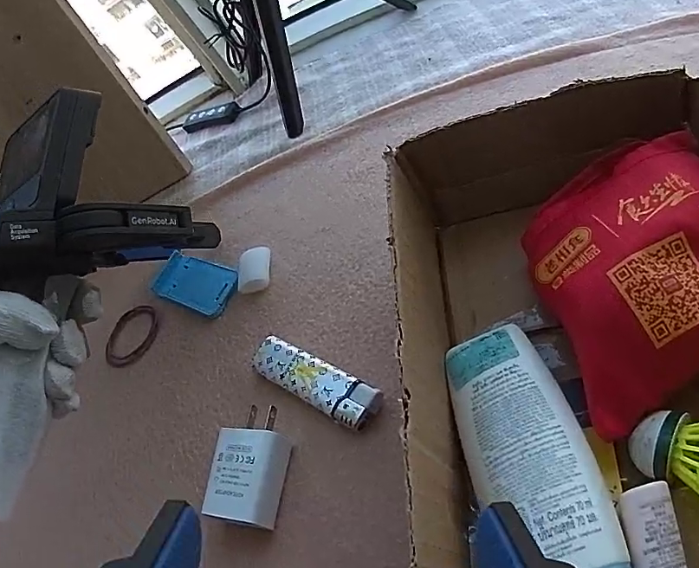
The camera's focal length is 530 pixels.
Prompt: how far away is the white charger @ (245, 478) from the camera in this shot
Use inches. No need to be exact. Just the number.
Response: 9

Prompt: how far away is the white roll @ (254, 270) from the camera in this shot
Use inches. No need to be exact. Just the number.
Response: 13

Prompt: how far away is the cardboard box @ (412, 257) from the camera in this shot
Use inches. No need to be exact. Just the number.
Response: 9

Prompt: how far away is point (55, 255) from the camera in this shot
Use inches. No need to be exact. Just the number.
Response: 10

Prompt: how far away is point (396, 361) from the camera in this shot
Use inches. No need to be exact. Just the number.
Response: 11

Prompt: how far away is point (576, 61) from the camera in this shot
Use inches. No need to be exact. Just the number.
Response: 14

